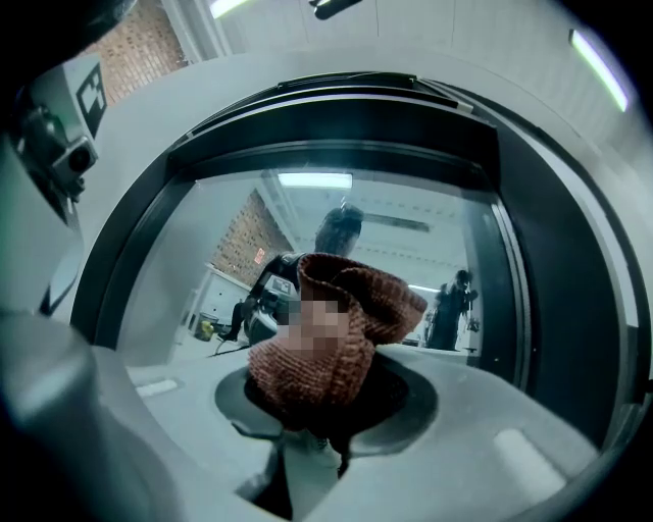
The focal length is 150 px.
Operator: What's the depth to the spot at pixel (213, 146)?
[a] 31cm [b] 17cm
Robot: [a] 31cm
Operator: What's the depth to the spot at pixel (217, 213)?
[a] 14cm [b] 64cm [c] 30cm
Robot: [b] 64cm
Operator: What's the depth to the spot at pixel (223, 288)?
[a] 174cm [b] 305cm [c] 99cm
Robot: [a] 174cm
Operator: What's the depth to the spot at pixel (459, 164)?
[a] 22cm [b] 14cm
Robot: [a] 22cm
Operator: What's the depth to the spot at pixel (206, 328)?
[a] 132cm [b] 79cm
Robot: [a] 132cm
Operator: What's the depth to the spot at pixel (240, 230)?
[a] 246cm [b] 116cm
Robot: [a] 246cm
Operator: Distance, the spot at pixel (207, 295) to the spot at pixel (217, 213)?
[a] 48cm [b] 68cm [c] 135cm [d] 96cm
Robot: [c] 135cm
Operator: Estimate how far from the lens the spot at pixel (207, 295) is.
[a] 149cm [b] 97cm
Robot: [a] 149cm
